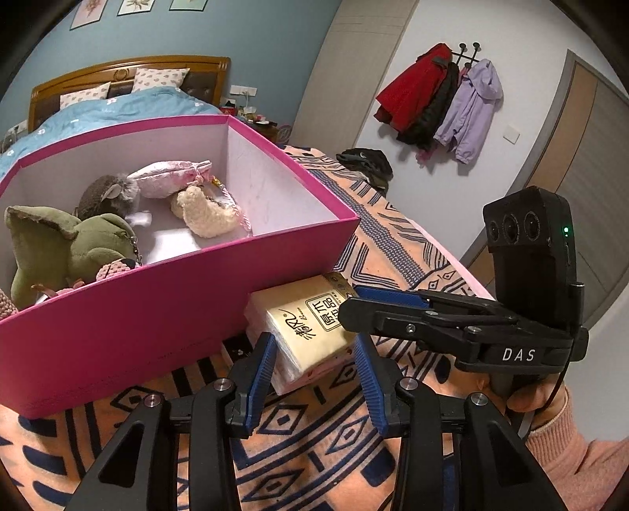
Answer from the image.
(1) Can you tell if the spot at pixel (x=320, y=201) is closer to the camera than the pink box located at (x=118, y=322)?
A: Yes B: No
Solution: B
(2) Identify the one closer to the camera: the gold tissue pack located at (x=311, y=330) or the spot at pixel (x=123, y=217).
A: the gold tissue pack located at (x=311, y=330) B: the spot at pixel (x=123, y=217)
Solution: A
(3) Tell me the distance from the camera to the spot at pixel (x=355, y=92).
A: 62.5 centimetres B: 143.3 centimetres C: 94.6 centimetres
Solution: B
(4) what depth is the spot at pixel (x=129, y=276) at
A: 4.4 centimetres B: 6.8 centimetres
Solution: B
